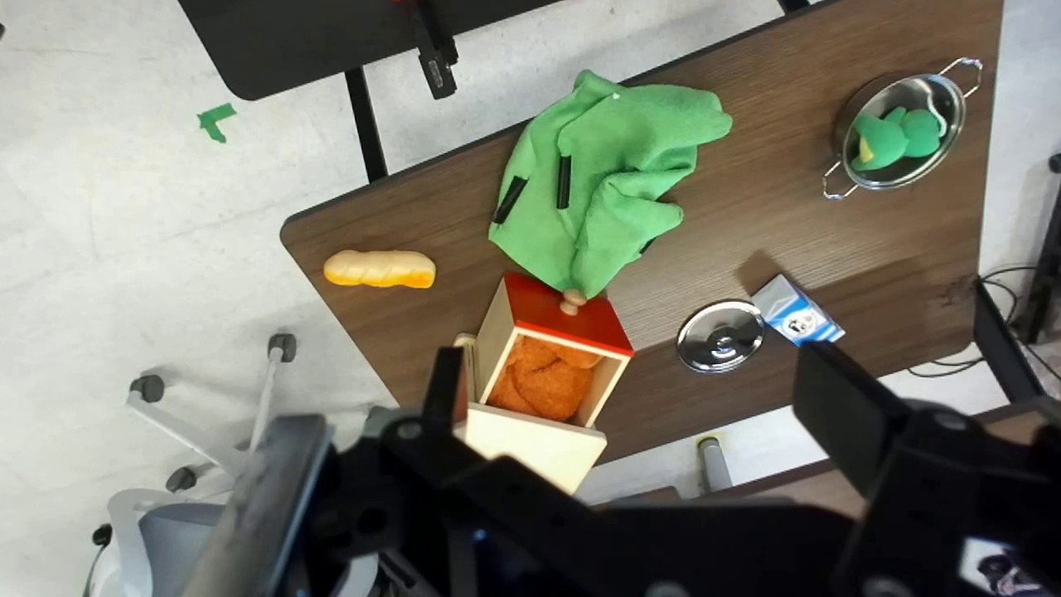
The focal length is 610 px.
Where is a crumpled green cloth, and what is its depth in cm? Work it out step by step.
Location: (617, 146)
Endpoints: (518, 264), (685, 87)
Size in the image = √((685 − 518)² + (264 − 87)²) = 243 px
Actual size ≈ 21.4 cm
Depth = focal length × actual size / size in the image = 610 × 21.4 / 243 = 53.7 cm
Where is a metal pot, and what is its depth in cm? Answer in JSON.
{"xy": [912, 95], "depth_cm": 51.0}
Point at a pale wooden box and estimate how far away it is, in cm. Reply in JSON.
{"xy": [544, 448], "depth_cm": 59.4}
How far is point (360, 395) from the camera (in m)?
1.65
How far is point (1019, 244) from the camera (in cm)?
153.6
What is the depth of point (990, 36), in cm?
49.3
